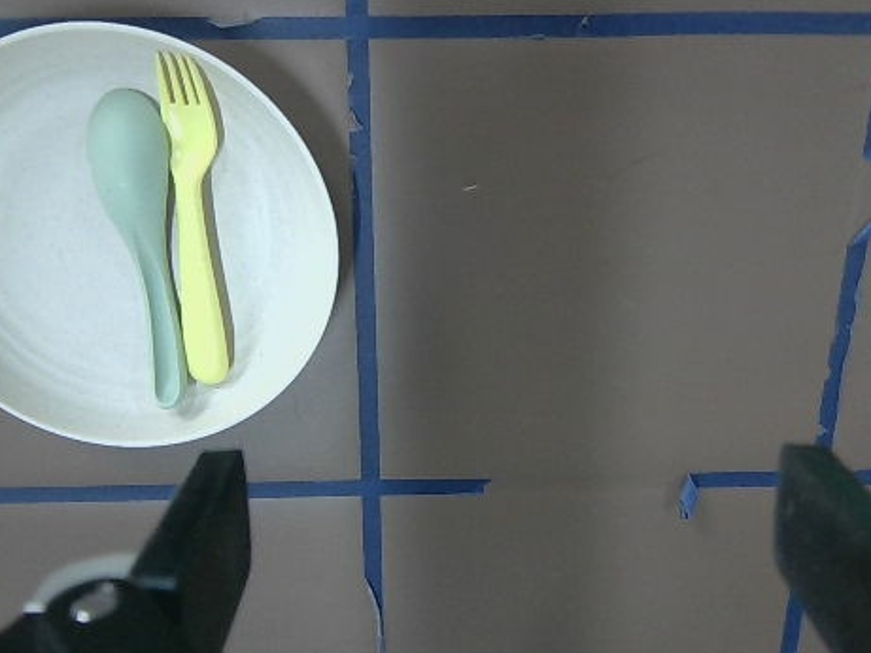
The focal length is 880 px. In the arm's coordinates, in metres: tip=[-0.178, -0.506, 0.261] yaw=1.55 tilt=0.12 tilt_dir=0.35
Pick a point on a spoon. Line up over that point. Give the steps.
Spoon: at (142, 233)
Going straight down, the gripper lands at: (457, 160)
Error right in the picture ≈ -0.146 m
Error up in the picture ≈ -0.029 m
Picture right, in the arm's axes = (cos(yaw), sin(yaw)) = (cos(1.55), sin(1.55)) = (0.021, 1.000)
Picture up, in the arm's axes = (-sin(yaw), cos(yaw)) = (-1.000, 0.021)
Move = error right · picture right + error up · picture up = -0.146 · (0.021, 1.000) + (-0.029) · (-1.000, 0.021) = (0.026, -0.147) m
Goal = tip + move = (-0.178, -0.506) + (0.026, -0.147) = (-0.152, -0.653) m
Distance to move = √(0.026² + (-0.147)²) = 0.149 m
Lined up already (within 0.02 m)? 0.149 ≥ 0.02, so no
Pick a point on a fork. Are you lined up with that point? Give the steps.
Fork: at (199, 233)
Going straight down, the gripper lands at: (457, 160)
Error right in the picture ≈ -0.120 m
Error up in the picture ≈ -0.030 m
Picture right, in the arm's axes = (cos(yaw), sin(yaw)) = (cos(1.55), sin(1.55)) = (0.021, 1.000)
Picture up, in the arm's axes = (-sin(yaw), cos(yaw)) = (-1.000, 0.021)
Move = error right · picture right + error up · picture up = -0.120 · (0.021, 1.000) + (-0.030) · (-1.000, 0.021) = (0.027, -0.121) m
Goal = tip + move = (-0.178, -0.506) + (0.027, -0.121) = (-0.151, -0.627) m
Distance to move = √(0.027² + (-0.121)²) = 0.124 m
Lined up (within 0.02 m)? 0.124 ≥ 0.02, so no
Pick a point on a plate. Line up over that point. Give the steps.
Plate: at (4, 248)
Going straight down, the gripper lands at: (457, 160)
Error right in the picture ≈ -0.215 m
Error up in the picture ≈ -0.038 m
Picture right, in the arm's axes = (cos(yaw), sin(yaw)) = (cos(1.55), sin(1.55)) = (0.021, 1.000)
Picture up, in the arm's axes = (-sin(yaw), cos(yaw)) = (-1.000, 0.021)
Move = error right · picture right + error up · picture up = -0.215 · (0.021, 1.000) + (-0.038) · (-1.000, 0.021) = (0.033, -0.216) m
Goal = tip + move = (-0.178, -0.506) + (0.033, -0.216) = (-0.145, -0.722) m
Distance to move = √(0.033² + (-0.216)²) = 0.219 m
Lined up already (within 0.02 m)? 0.219 ≥ 0.02, so no
